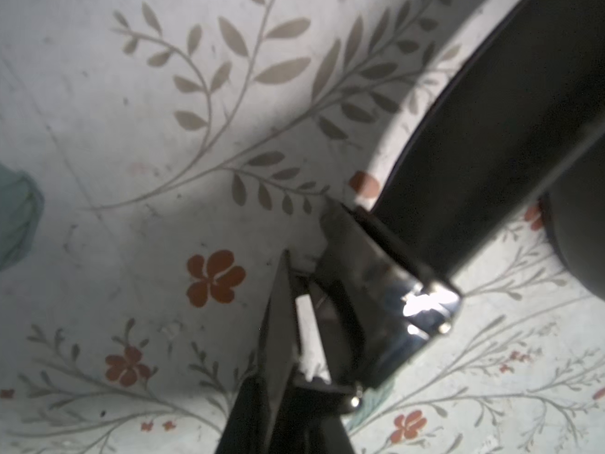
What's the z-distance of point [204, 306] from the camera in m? roughly 0.086 m
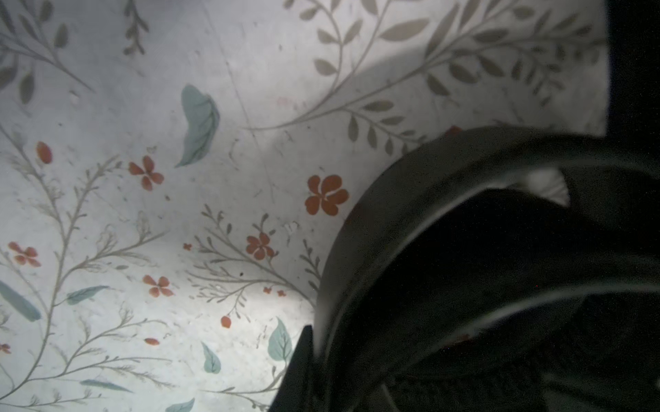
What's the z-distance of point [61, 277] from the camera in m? roughly 0.112 m
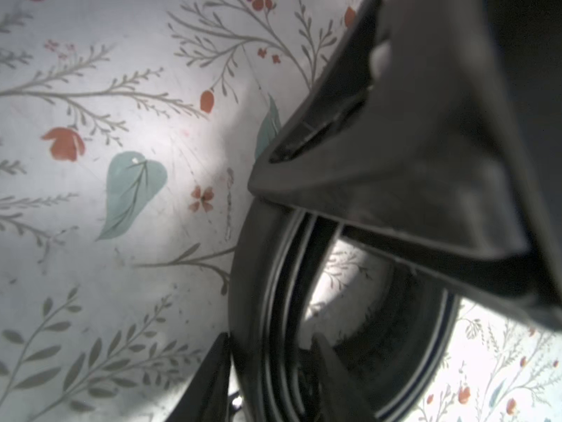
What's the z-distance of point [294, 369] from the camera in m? roughly 0.085 m
